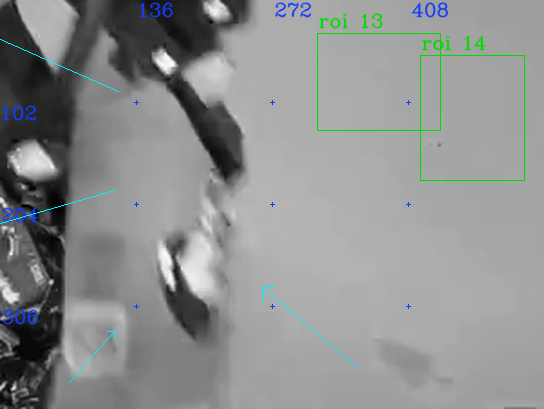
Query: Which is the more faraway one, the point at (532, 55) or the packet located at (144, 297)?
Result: the point at (532, 55)
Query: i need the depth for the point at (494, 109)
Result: 24.4 inches
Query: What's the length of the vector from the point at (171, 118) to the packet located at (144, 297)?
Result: 1.8 inches
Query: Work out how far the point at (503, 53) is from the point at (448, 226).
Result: 6.9 inches
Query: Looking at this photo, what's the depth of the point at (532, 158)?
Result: 23.4 inches
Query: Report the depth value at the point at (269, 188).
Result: 26.2 inches
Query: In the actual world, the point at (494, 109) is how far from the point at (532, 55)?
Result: 2.6 inches
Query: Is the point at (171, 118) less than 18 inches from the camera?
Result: yes
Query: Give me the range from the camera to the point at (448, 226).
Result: 23.6 inches
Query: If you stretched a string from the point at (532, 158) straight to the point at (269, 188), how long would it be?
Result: 9.5 inches
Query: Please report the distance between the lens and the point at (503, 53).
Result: 24.9 inches
